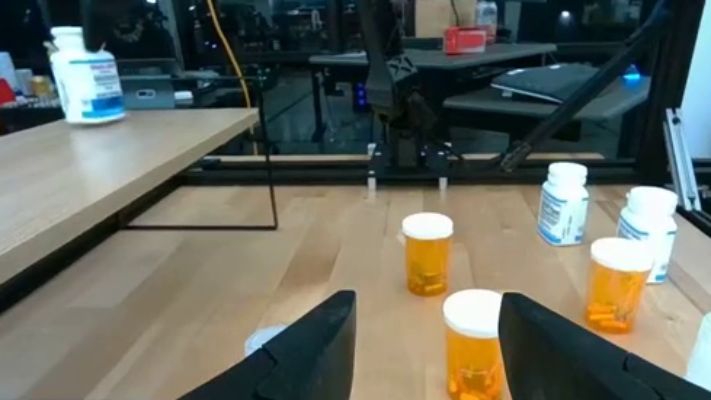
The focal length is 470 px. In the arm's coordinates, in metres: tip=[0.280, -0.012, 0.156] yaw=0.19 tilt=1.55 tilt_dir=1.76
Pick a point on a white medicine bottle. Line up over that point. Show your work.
White medicine bottle: at (647, 216)
Where the gripper would land: below the picture
Offset right in the picture ≈ 0.224 m
Offset up in the picture ≈ 0.309 m
Picture right, in the arm's axes = (cos(yaw), sin(yaw)) = (cos(0.19), sin(0.19)) = (0.982, 0.189)
Picture up, in the arm's axes = (-sin(yaw), cos(yaw)) = (-0.189, 0.982)
Move = offset right × picture right + offset up × picture up = 0.224 × (0.982, 0.189) + 0.309 × (-0.189, 0.982) = (0.162, 0.346) m
New position = tip + move = (0.280, -0.012) + (0.162, 0.346) = (0.442, 0.334) m
Distance to move = √(0.162² + 0.346²) = 0.382 m
Lined up already (within 0.02 m)? 0.382 ≥ 0.02, so no
